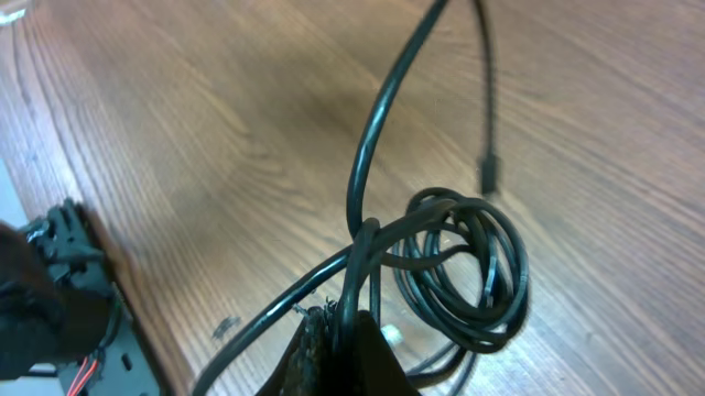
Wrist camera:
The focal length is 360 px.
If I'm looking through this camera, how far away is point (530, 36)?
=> 0.445 meters from the camera.
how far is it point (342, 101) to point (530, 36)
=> Roughly 0.252 meters in a straight line.
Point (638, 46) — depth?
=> 0.424 meters.
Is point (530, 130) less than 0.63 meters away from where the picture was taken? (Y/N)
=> Y
